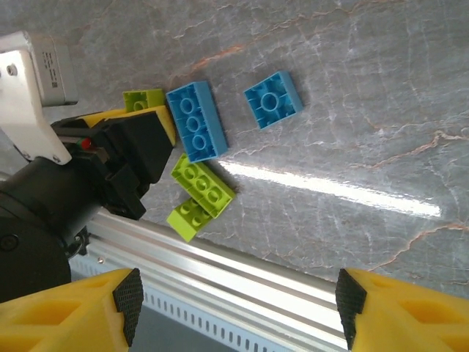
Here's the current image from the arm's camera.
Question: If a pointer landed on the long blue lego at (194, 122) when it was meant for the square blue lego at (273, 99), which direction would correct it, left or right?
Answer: right

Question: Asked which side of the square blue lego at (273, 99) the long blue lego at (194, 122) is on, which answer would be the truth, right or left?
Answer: left

